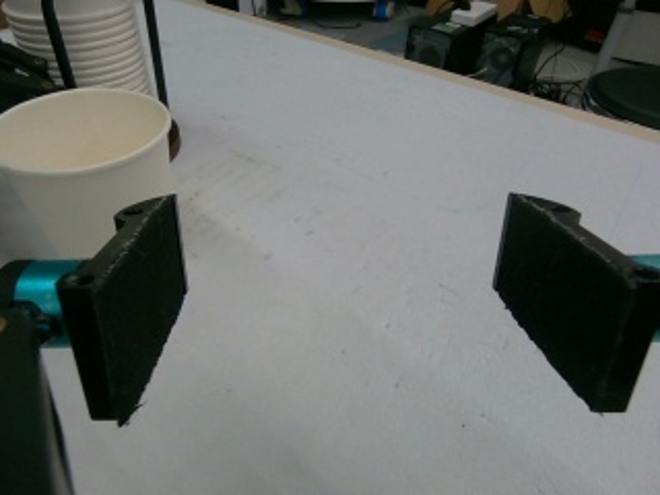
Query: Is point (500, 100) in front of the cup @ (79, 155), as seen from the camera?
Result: Nope.
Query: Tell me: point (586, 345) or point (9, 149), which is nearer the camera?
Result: Point (586, 345).
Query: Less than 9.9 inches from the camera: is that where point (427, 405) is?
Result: Yep.
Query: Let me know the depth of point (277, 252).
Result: 10.4 inches.
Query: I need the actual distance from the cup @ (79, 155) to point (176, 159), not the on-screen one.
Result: 4.7 inches.
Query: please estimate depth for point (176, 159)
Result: 13.1 inches.
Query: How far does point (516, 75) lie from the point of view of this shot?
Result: 66.5 inches.
